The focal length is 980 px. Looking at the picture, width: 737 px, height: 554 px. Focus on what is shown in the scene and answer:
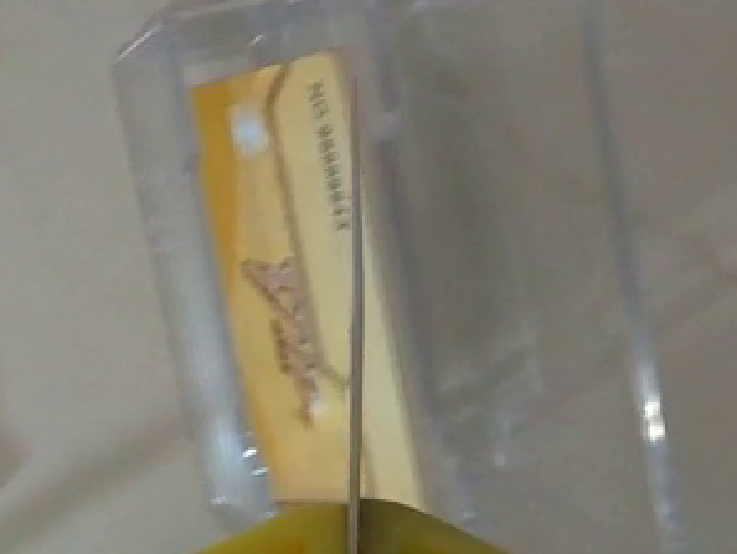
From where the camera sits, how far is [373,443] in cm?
17.1

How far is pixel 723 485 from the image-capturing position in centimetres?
22.2

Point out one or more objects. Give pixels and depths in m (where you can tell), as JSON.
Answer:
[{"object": "credit card", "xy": [358, 358]}, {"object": "orange card", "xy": [274, 267], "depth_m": 0.180}, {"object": "clear tray", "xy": [544, 108]}]

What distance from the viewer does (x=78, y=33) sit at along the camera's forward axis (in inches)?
7.86

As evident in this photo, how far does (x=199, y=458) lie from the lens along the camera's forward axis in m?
0.21

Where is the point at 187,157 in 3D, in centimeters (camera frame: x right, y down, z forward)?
(-3.8, -2.5, 20.3)

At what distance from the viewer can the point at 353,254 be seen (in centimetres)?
16.5

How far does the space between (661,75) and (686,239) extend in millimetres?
36

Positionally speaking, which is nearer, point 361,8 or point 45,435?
point 361,8

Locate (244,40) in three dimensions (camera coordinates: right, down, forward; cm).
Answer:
(-2.4, -4.6, 18.6)

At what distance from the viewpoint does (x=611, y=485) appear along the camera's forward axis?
8.69 inches

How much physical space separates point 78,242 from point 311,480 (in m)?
0.07

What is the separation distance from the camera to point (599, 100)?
0.21 m

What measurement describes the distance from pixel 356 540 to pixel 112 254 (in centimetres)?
13.8

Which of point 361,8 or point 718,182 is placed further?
point 718,182

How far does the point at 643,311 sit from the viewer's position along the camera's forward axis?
21.5 cm

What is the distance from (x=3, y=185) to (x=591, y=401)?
13.5 cm

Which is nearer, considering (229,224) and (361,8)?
(361,8)
